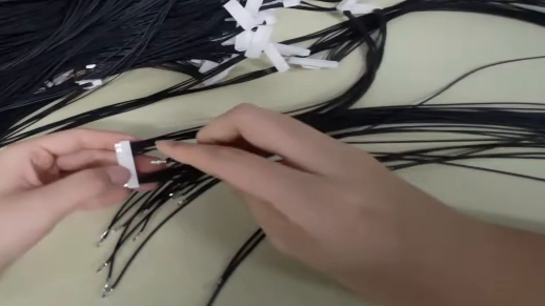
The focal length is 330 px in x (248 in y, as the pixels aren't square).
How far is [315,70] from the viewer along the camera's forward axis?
292 mm

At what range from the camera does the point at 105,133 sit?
17.4 cm

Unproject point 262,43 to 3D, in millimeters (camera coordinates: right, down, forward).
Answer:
(0, -103, 256)

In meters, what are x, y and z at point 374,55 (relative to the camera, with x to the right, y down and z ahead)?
(0.076, -0.100, 0.308)

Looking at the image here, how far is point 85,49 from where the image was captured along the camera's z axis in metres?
0.23

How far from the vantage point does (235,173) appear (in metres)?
0.15

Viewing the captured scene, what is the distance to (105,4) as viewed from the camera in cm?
22.2

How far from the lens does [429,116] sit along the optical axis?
26.8 cm

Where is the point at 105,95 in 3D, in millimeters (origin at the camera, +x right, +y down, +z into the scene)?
(-122, -53, 248)

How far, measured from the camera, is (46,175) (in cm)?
16.8

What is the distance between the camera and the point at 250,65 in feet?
0.97

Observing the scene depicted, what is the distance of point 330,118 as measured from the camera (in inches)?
10.01
